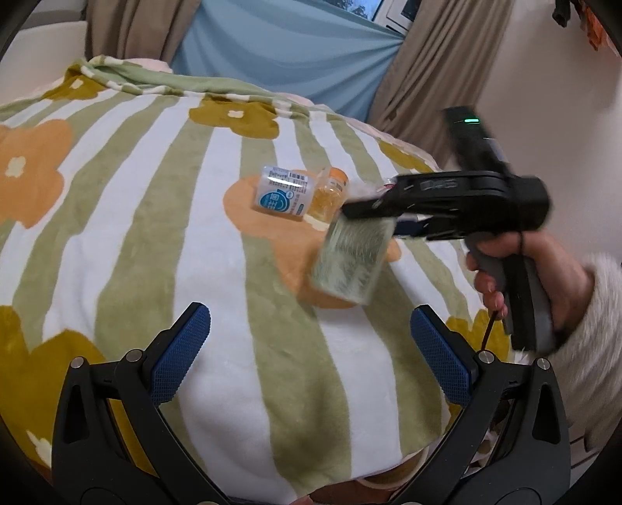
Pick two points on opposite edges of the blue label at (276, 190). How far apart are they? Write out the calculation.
True span ≈ 7.6 cm
Edge pixels: (257, 186), (312, 199)
Span in the image = √((312 − 257)² + (199 − 186)²) = 57 px
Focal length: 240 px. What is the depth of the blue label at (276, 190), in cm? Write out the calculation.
Depth = focal length × true span ÷ span in the image = 240 × 7.6 ÷ 57 = 32.0 cm
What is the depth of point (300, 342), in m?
0.21
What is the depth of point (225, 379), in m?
0.15
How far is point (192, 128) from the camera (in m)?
0.43
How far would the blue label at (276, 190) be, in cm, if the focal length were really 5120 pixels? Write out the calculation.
Depth = focal length × true span ÷ span in the image = 5120 × 7.6 ÷ 57 = 682.7 cm
